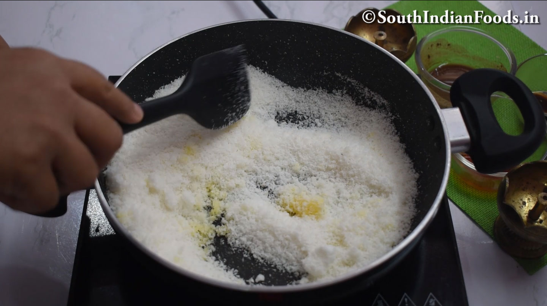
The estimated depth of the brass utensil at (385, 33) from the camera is 55.8 centimetres.
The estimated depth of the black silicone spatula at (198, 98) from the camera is 43.3 centimetres.
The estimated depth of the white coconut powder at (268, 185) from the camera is 45.9 centimetres.
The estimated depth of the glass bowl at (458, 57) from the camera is 56.2 centimetres.
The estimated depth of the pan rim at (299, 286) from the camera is 33.1 centimetres.
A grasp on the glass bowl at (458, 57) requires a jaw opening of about 9.3 centimetres.
